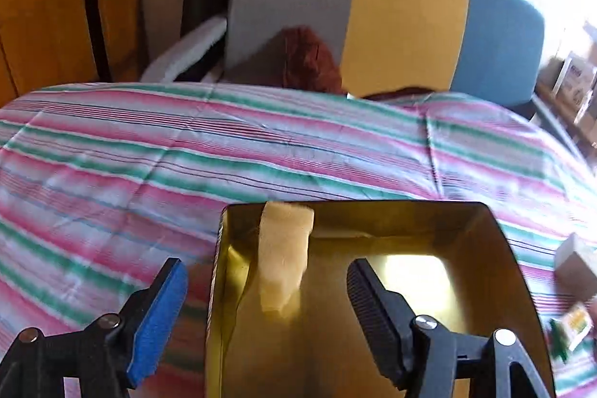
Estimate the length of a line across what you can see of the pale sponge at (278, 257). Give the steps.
Physical size ~ 3.5 cm
Endpoints: (258, 254), (307, 262)
Size in pixels = sqrt((307 - 258)**2 + (262 - 254)**2) = 50 px
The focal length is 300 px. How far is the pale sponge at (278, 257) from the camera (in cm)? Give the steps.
Distance from the camera = focal length * physical size / size in pixels = 300 * 3.5 / 50 = 21.0 cm
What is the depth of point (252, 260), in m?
0.264
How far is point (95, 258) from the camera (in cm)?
25.2
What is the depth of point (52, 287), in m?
0.222
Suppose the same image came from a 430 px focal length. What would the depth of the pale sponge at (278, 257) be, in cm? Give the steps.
Distance from the camera = focal length * physical size / size in pixels = 430 * 3.5 / 50 = 30.1 cm
